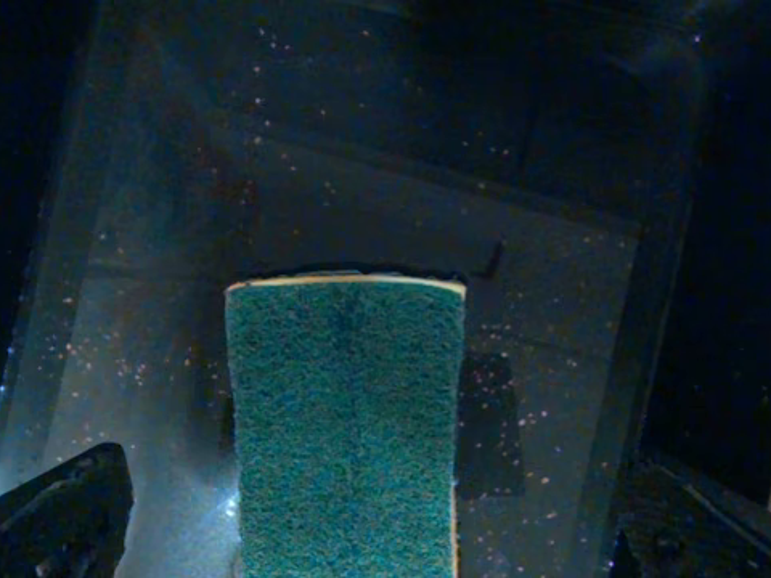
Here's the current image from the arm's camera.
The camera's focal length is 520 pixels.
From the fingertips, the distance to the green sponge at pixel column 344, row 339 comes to 3cm.
